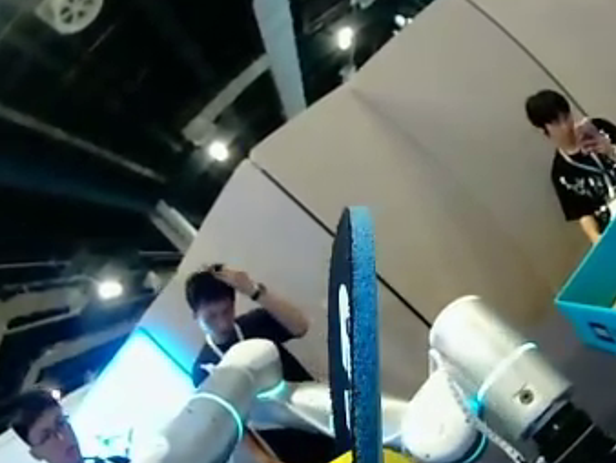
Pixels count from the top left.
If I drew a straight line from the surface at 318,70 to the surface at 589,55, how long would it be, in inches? 193.1 inches
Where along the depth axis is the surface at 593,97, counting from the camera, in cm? 152.4 centimeters
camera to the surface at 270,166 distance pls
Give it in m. 1.711 meters
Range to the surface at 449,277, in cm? 168.2 centimeters
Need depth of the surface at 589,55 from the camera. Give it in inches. 58.0 inches
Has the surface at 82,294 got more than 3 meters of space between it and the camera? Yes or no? Yes
